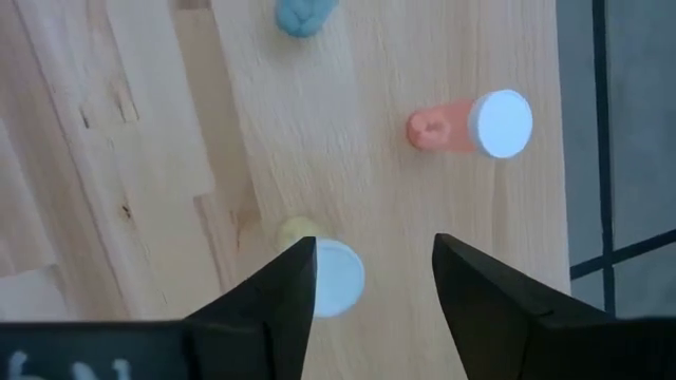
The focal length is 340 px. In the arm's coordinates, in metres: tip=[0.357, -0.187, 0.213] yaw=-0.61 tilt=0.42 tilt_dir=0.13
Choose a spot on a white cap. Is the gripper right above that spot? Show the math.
White cap: pixel (336, 277)
Going straight down, the gripper lands at: (319, 217)
Offset right in the image ≈ -0.009 m (measured parallel to the ground, though from here the point appears right of the landing spot)
Offset up in the image ≈ -0.011 m
Image right, in the arm's axes = (cos(yaw), sin(yaw)) = (cos(-0.61), sin(-0.61)) = (0.820, -0.573)
Image up, in the arm's axes = (-sin(yaw), cos(yaw)) = (0.573, 0.820)
Move = offset right × image right + offset up × image up = -0.009 × (0.820, -0.573) + (-0.011) × (0.573, 0.820) = (-0.014, -0.004) m
Target = tip + move = (0.357, -0.187) + (-0.014, -0.004) = (0.343, -0.191) m
Distance to move = √((-0.014)² + (-0.004)²) = 0.015 m
Lined up (within 0.02 m)? 0.015 < 0.02, so yes
